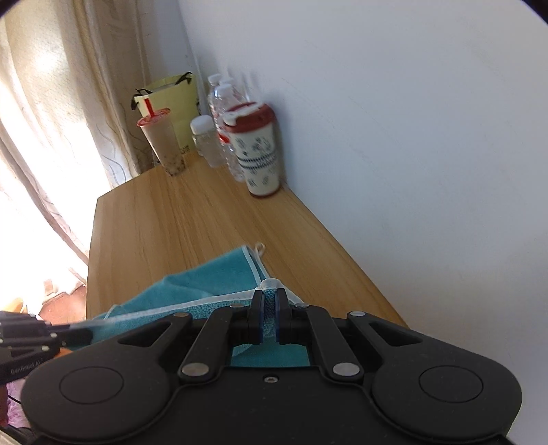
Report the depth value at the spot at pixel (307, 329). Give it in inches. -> 3.6 inches
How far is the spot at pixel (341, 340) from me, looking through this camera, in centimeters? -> 7.0 centimeters
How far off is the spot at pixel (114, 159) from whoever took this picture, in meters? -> 0.987 meters
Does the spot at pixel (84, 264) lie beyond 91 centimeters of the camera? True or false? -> true
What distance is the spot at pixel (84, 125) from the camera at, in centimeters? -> 81.9 centimeters
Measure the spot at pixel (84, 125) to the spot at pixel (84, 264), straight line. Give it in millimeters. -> 819 millimeters
